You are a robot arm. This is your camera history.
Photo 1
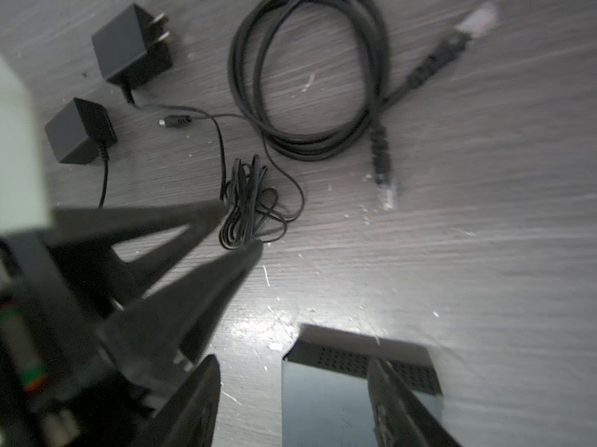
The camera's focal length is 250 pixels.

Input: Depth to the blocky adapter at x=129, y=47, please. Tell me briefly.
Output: The blocky adapter at x=129, y=47 sits about 18.5 centimeters away.
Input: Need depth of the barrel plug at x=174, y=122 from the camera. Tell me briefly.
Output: I'd say 20.8 centimeters.
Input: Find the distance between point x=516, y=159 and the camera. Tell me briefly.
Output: It's 14.4 centimeters away.
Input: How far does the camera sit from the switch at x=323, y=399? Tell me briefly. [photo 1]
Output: The switch at x=323, y=399 sits about 17.2 centimeters away.
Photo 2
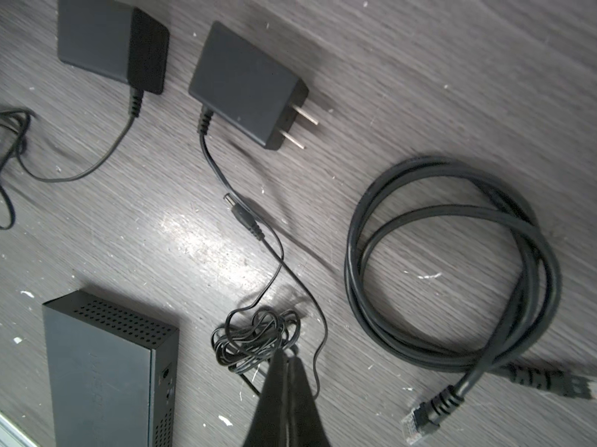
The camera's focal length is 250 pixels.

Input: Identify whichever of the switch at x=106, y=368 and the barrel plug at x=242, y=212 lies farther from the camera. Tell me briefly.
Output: The switch is farther.
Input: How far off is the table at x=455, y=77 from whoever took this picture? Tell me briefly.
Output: Close to 12.1 centimeters.
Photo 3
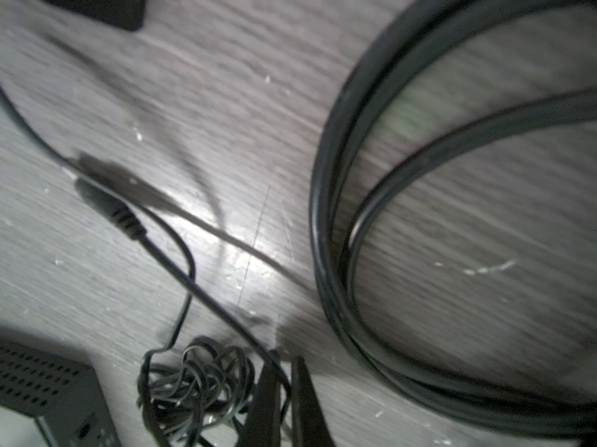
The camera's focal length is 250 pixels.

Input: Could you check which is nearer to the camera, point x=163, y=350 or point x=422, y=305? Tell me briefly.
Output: Point x=422, y=305 sits closer.
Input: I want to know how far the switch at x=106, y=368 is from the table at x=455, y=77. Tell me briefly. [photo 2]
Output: roughly 28.4 centimeters
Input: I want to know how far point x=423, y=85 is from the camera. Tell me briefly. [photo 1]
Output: Estimated at 15.2 centimeters.
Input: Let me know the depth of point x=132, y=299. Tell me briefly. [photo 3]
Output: The camera is 10.4 centimeters from point x=132, y=299.
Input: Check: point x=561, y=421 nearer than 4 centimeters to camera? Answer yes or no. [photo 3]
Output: No
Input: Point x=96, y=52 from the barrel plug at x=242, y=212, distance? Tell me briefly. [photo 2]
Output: They're about 11.0 centimeters apart.
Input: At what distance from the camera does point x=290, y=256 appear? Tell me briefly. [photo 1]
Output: 19.4 centimeters.
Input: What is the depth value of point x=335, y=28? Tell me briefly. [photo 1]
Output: Maybe 16.3 centimeters.
